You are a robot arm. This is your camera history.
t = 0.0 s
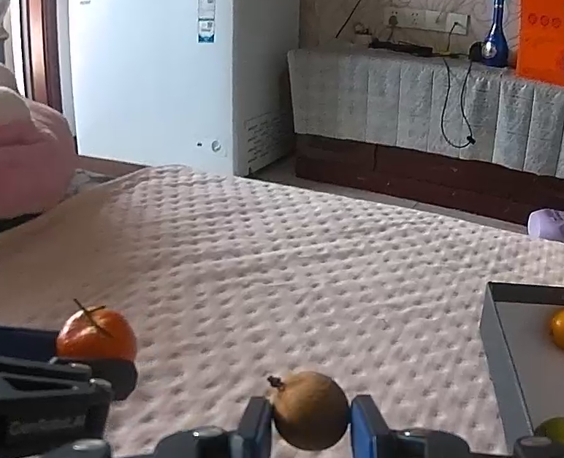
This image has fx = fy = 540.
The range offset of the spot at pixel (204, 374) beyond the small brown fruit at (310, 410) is 0.7 ft.
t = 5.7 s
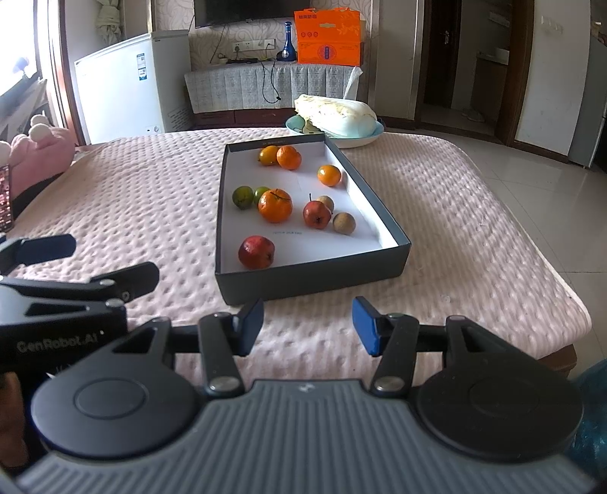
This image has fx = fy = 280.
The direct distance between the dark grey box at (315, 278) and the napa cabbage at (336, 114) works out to 1.2 ft.
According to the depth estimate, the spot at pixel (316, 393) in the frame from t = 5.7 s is 0.2 ft from the camera.
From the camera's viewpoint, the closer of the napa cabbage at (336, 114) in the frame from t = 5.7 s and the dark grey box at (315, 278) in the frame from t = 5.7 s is the dark grey box.
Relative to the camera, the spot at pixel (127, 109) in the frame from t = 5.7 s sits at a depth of 5.2 ft.
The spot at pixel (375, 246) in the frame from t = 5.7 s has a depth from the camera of 1.0 ft.
